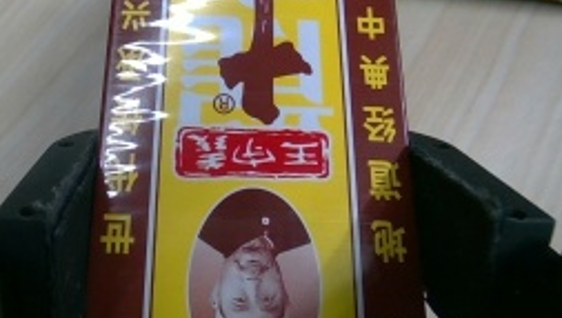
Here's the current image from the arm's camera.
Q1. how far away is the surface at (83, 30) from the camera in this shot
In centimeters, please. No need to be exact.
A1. Approximately 14 cm

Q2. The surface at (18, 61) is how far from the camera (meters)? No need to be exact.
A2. Approximately 0.13 m

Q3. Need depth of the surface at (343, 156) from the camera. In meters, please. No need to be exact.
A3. Approximately 0.08 m

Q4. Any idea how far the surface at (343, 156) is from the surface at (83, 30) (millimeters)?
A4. Approximately 98 mm

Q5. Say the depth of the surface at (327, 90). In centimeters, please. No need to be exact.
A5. Approximately 9 cm

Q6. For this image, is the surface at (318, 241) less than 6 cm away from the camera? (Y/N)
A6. N

